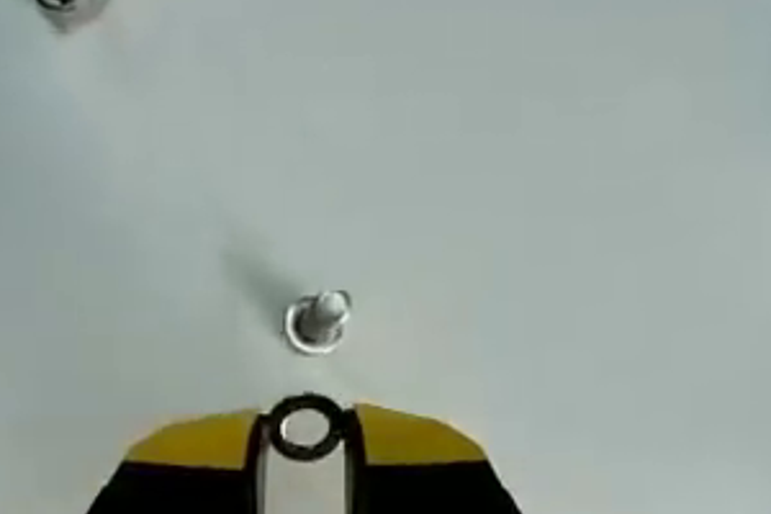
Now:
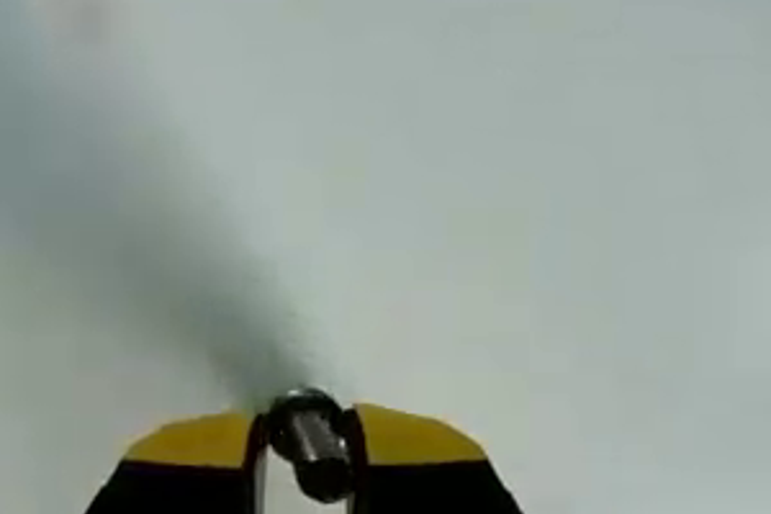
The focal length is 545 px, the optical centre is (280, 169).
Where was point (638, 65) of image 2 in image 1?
[548, 51]
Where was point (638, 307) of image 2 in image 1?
[572, 238]
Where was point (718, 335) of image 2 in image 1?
[654, 257]
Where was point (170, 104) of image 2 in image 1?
[181, 122]
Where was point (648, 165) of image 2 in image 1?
[565, 127]
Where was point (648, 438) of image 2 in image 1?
[604, 345]
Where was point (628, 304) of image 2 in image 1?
[562, 236]
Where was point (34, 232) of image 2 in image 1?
[86, 227]
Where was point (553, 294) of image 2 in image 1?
[494, 232]
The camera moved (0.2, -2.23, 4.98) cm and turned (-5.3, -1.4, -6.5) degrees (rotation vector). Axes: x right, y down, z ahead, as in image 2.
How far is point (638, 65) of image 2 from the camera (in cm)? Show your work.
Match in image 1: (548, 51)
Lens distortion: too large to triangulate
Depth ≈ 17.4 cm
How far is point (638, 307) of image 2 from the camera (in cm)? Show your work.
Match in image 1: (572, 238)
Lens distortion: too large to triangulate
Depth ≈ 14.8 cm
